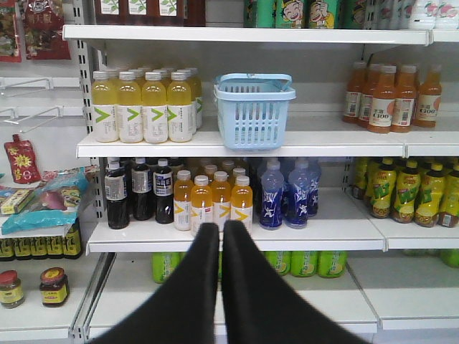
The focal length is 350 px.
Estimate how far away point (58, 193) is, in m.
1.104
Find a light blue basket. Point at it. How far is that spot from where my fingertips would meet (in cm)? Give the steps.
Where the fingertips would meet: at (221, 245), depth ≈ 12.0 cm
Light blue basket: at (254, 111), depth ≈ 86.1 cm
Ahead = object depth - fingertip depth = 86.1 - 12.0 = 74.1 cm
Right of the fingertips ≈ 8.3 cm
Down from the fingertips ≈ -14.3 cm
Straight-line distance = √(ahead² + right² + down²) = √(74.1² + 8.3² + (-14.3)²) = 75.9 cm
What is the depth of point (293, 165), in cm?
110.3
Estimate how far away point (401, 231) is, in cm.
111.5
